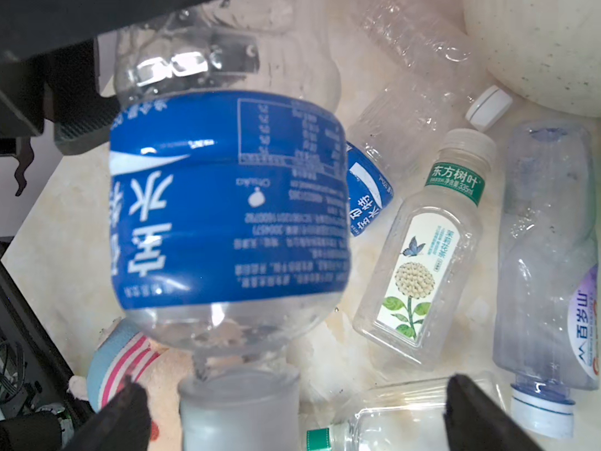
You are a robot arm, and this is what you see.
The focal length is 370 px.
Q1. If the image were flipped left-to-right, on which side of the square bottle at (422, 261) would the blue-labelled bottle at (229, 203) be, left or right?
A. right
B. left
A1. A. right

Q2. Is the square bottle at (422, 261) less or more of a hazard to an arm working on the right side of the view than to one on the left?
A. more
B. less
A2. A. more

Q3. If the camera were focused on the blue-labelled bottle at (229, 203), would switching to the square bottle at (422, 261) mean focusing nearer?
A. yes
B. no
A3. B. no

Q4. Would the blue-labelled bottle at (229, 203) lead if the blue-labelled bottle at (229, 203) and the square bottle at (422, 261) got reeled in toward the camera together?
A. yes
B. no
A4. A. yes

